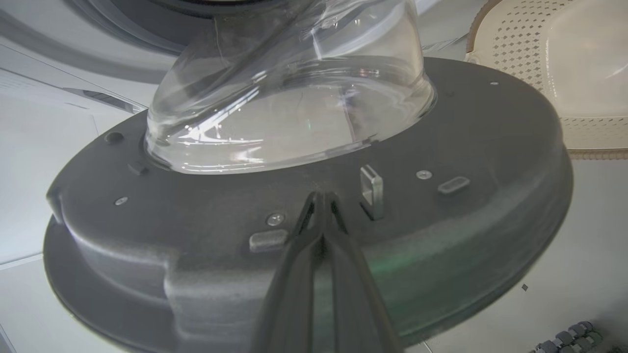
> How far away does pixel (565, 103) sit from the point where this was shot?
33.5 cm.
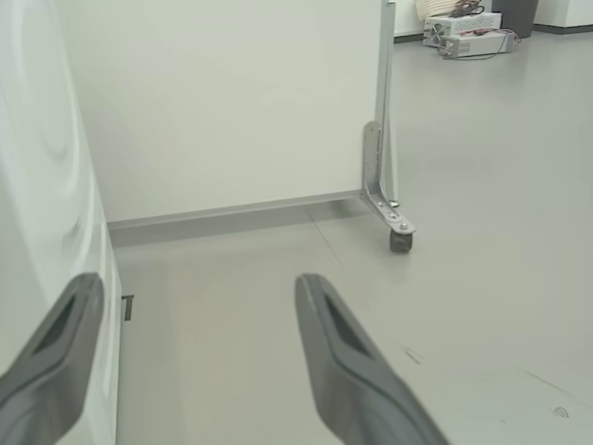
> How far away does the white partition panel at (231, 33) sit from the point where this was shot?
89.6 cm.
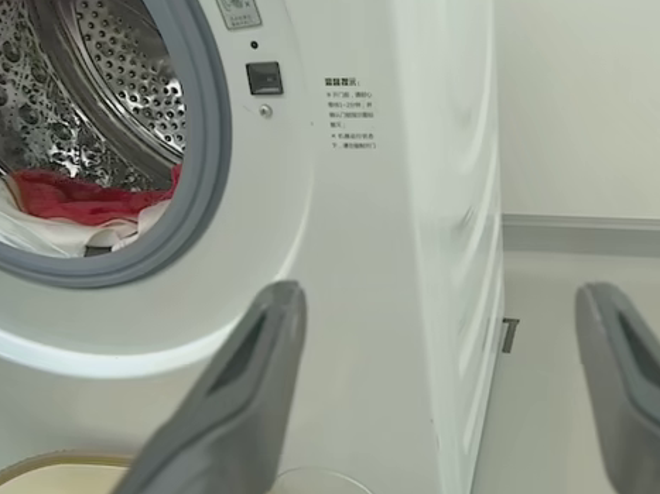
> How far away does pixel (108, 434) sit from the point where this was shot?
60.2 cm.
